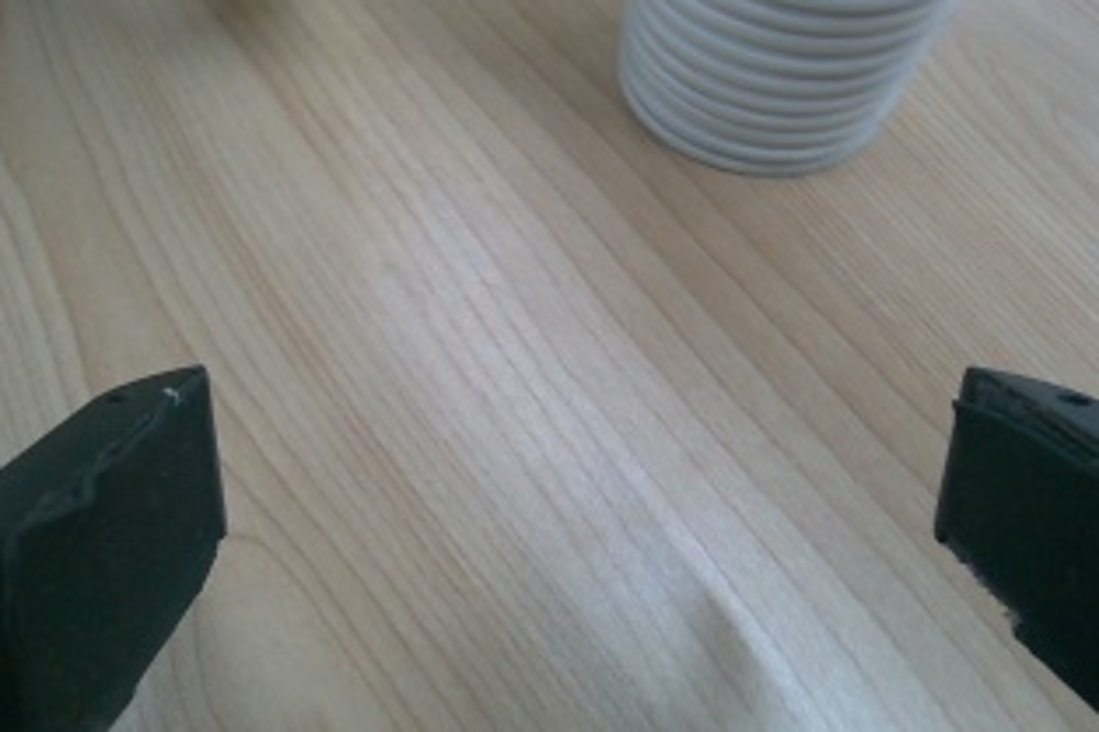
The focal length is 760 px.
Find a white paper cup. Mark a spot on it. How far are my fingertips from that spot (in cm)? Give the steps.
Where the fingertips would meet: at (569, 393), depth: about 11.2 cm
White paper cup: at (782, 19), depth: about 15.2 cm
Ahead = object depth - fingertip depth = 15.2 - 11.2 = 4.0 cm
Right of the fingertips: about 4.6 cm
Down from the fingertips: about -7.3 cm
Distance = sqrt(ahead^2 + right^2 + down^2) = sqrt(4.0^2 + 4.6^2 + (-7.3)^2) = 9.5 cm
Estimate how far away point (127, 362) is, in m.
0.160
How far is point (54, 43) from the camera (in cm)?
21.0
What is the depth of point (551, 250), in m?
0.176
